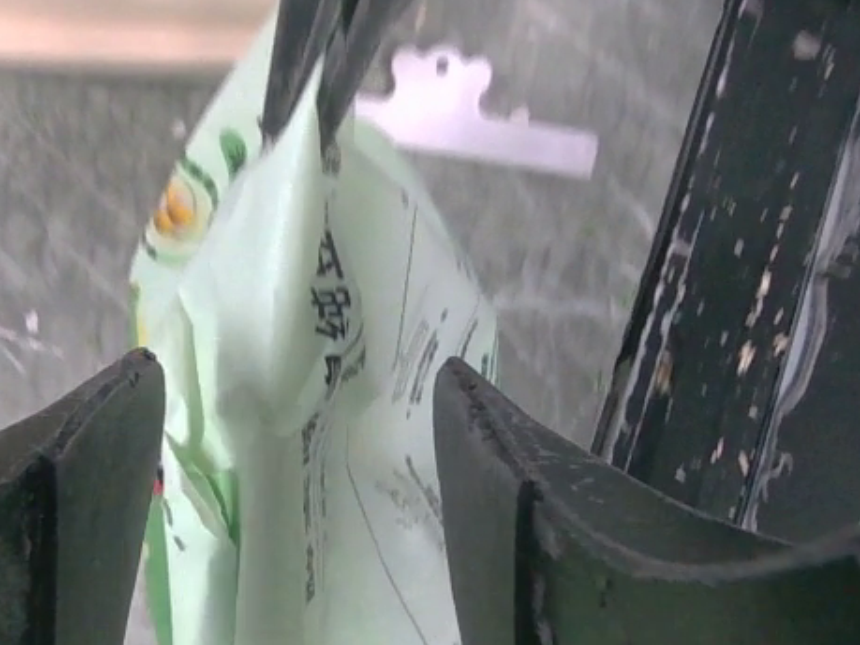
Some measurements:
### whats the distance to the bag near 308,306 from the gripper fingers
0.014 metres

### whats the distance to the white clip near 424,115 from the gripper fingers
0.250 metres

